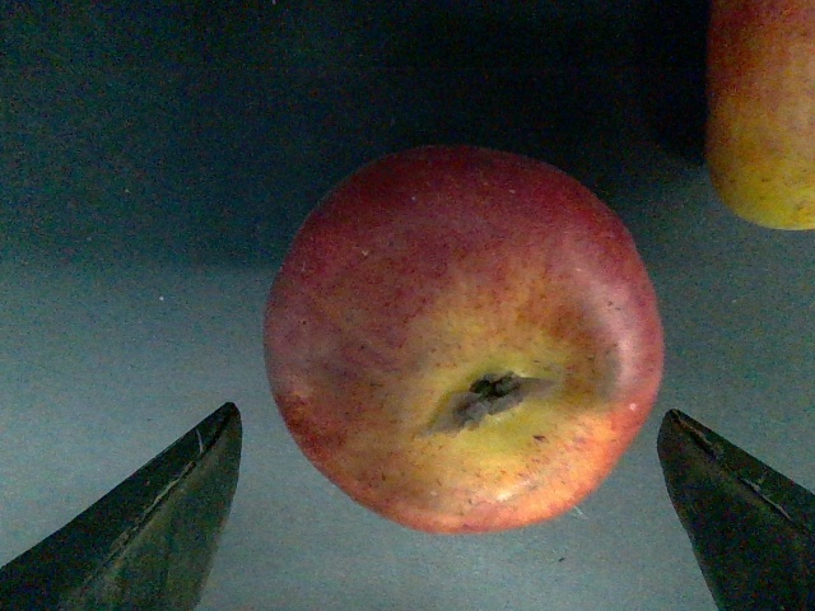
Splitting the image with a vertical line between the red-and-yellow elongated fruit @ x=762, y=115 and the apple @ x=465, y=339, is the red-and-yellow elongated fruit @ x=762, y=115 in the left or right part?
Right
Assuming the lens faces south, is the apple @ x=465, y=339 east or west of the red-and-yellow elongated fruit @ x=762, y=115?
East
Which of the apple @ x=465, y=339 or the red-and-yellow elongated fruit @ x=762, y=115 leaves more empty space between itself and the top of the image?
The apple
